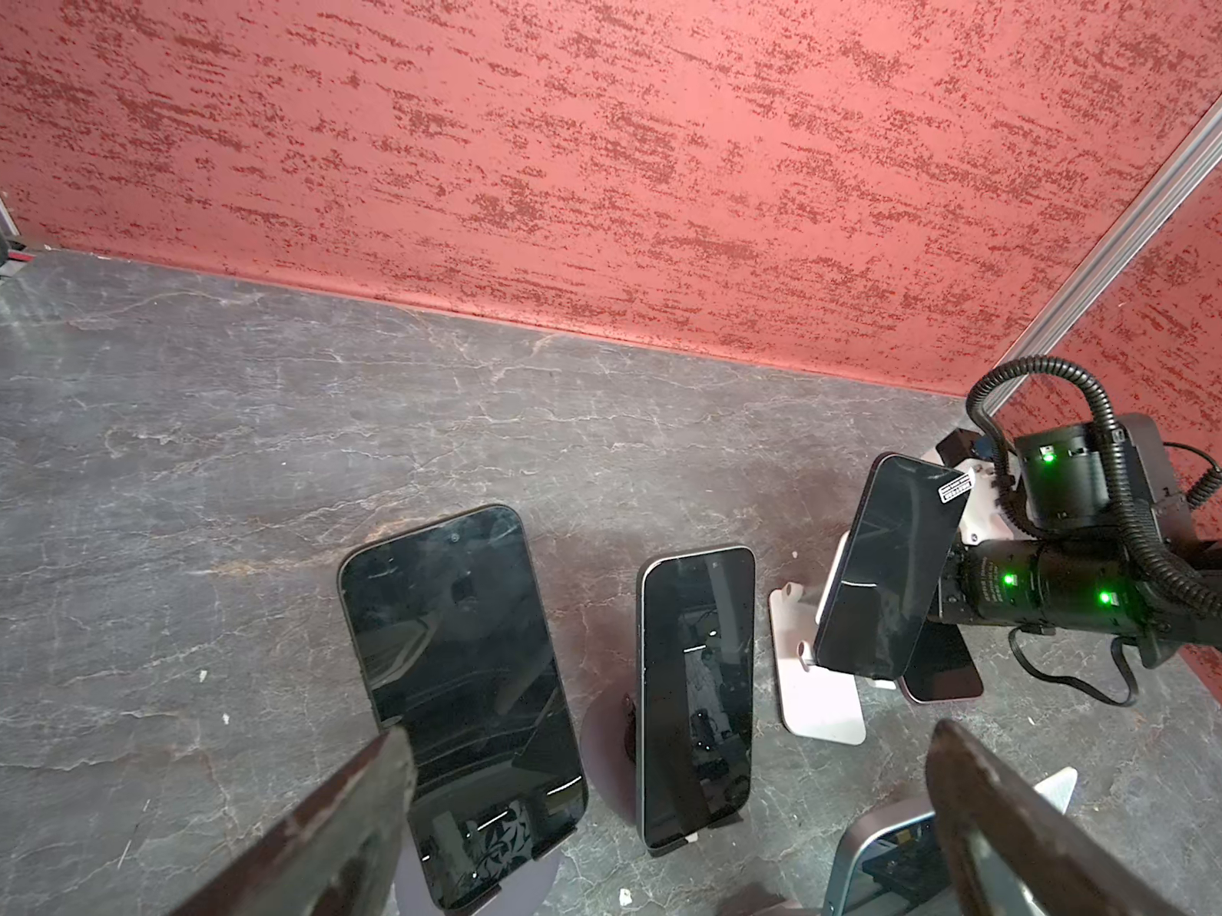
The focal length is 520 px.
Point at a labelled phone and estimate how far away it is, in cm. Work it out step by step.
Position in the image: (913, 500)
Opposite edges: (849, 673), (929, 463)
Size in pixels = sqrt((929 - 849)^2 + (673 - 463)^2) = 225 px
True size ≈ 14.6 cm
Distance = focal length * true size / size in pixels = 520 * 14.6 / 225 = 33.7 cm
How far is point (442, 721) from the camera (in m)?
0.208
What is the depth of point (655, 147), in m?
0.510
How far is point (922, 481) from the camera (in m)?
0.338
